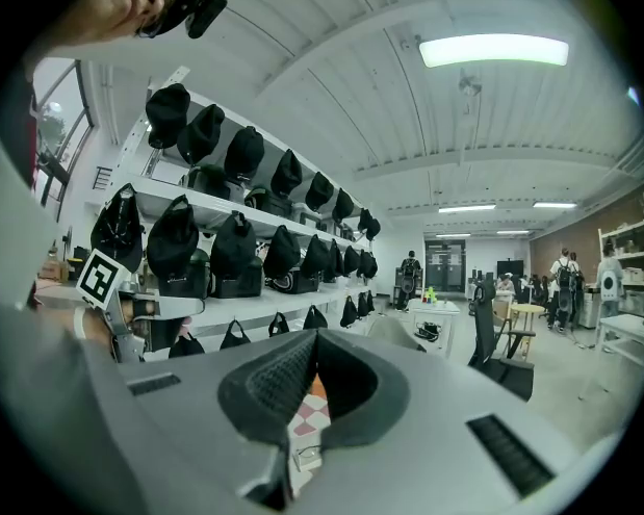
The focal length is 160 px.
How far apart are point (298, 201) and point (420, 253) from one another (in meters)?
4.21

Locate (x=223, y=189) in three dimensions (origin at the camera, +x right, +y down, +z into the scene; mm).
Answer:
(-468, -320, 633)

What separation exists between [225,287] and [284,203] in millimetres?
615

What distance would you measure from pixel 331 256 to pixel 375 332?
31.74 inches

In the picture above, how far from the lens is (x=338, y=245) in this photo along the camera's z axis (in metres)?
1.15

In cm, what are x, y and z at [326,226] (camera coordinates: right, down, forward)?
(3.5, -25.5, 126.6)

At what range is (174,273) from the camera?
1.221 feet

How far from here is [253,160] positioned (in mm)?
533

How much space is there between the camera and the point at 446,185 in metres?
2.37

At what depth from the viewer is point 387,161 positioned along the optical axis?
83.53 inches

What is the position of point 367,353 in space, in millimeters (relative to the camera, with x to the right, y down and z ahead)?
(25, 51, 75)

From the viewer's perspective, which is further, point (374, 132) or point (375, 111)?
point (374, 132)

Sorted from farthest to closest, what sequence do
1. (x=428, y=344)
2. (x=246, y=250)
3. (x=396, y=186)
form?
(x=396, y=186) → (x=428, y=344) → (x=246, y=250)

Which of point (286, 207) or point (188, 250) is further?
point (286, 207)

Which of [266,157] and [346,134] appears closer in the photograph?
[266,157]

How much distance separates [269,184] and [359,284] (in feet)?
4.03

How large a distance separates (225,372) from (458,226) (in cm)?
550.3

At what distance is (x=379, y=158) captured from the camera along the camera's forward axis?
6.830ft

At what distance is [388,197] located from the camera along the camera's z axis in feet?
10.50

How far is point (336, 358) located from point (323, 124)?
85.56 inches

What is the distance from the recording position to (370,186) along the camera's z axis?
284.2cm

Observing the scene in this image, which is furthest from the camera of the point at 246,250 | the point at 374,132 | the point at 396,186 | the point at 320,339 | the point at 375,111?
the point at 396,186

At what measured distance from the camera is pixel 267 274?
0.70 m
